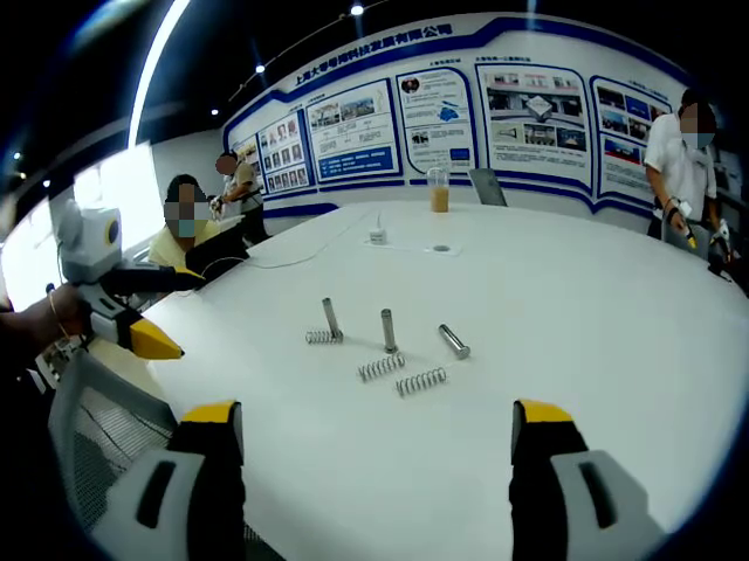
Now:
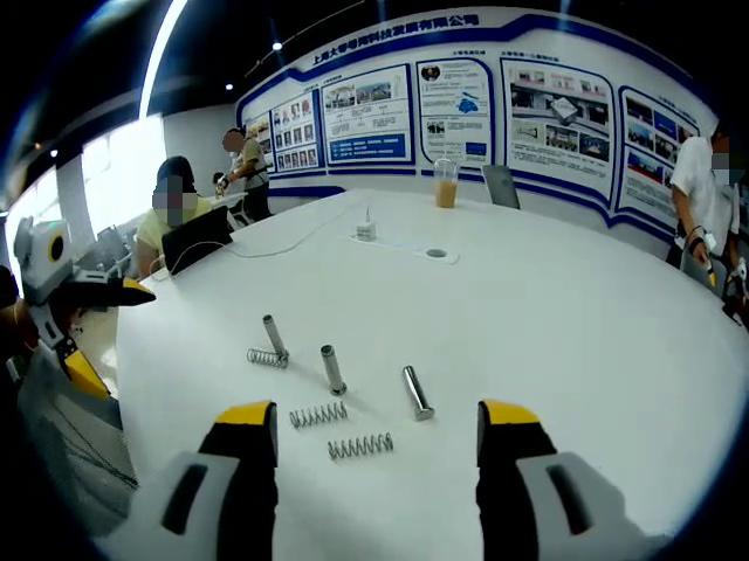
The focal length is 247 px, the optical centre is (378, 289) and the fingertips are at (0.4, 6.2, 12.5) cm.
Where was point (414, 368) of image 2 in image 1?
[447, 325]
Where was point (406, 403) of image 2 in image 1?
[447, 349]
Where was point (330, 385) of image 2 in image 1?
[385, 345]
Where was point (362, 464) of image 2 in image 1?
[423, 395]
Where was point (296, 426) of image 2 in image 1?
[363, 377]
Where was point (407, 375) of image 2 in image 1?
[443, 330]
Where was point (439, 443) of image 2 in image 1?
[479, 372]
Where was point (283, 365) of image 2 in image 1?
[338, 340]
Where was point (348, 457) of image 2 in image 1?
[411, 391]
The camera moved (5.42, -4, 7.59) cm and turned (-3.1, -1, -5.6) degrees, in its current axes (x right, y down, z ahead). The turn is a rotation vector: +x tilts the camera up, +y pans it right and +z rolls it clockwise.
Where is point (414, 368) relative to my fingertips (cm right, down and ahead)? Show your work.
Match in image 1: (447, 325)
Lens distortion: small
With the camera's turn undone = (447, 325) rotated by (3.1, 1, 5.6) degrees = (448, 318)
Shift in y = 318 − 368 = -50 px
Pixels from centre = 318 − 289 = 29 px
Depth = (focal length × move down − pixels from centre × move ahead) ÷ shift = (247 × (-4) − 29 × 7.59) ÷ (-50) = (-988 − 220.11) ÷ (-50) = -1208.11 ÷ (-50) = 24.2 cm
Right of the camera ≈ 3.6 cm
Down from the camera ≈ 8.1 cm
Offset = (right, down, depth) − fingertips = (3.6, 8.1, 24.2) − (0.4, 6.2, 12.5) = (3.2, 1.9, 11.7) cm
Between the fingers? no
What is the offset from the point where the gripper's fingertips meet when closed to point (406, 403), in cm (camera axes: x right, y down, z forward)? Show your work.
Match in image 1: (447, 349)
Lens distortion: too large to triangulate
Depth by eye ≈ 21.0 cm
Right of the camera ≈ 2.6 cm
Down from the camera ≈ 10.6 cm
Offset = (right, down, depth) − fingertips = (2.6, 10.6, 21.0) − (0.4, 6.2, 12.5) = (2.2, 4.4, 8.5) cm
Between the fingers? no
